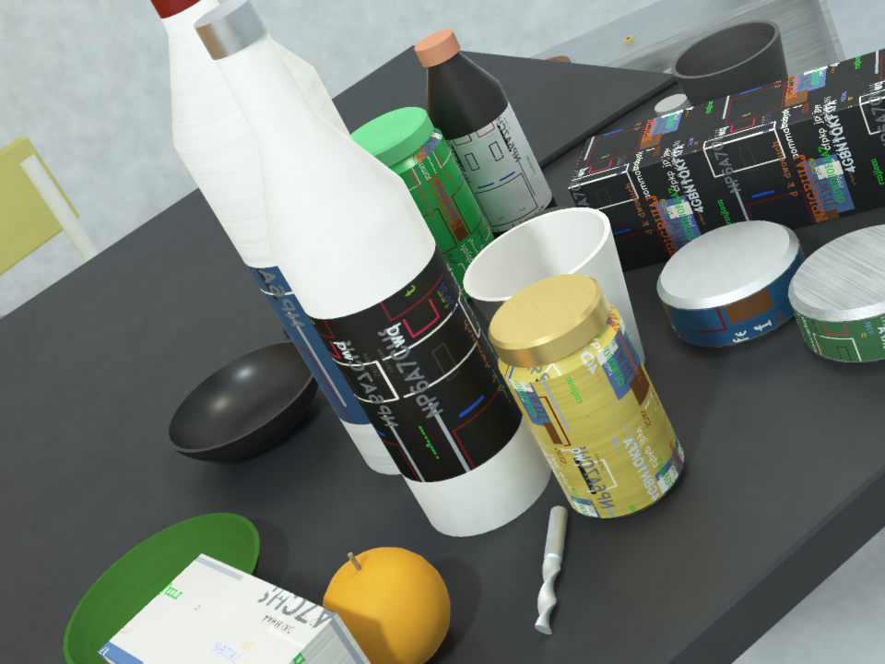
What's the z-distance of the surface at (476, 484) from the camera?
714 millimeters or so.
How far is the jar at (586, 396) located from the bottle at (482, 135)?
I'd say 357 millimeters.
From where this photo was taken, how far away is the bottle at (482, 135)?
That's 957 millimeters.
Could you estimate how far the jar at (586, 396) is from the camera?
645 millimeters.
please estimate depth for the surface at (335, 476)
I'd say 847 millimeters.
Depth to the surface at (466, 253), please.
The depth is 941 millimeters.
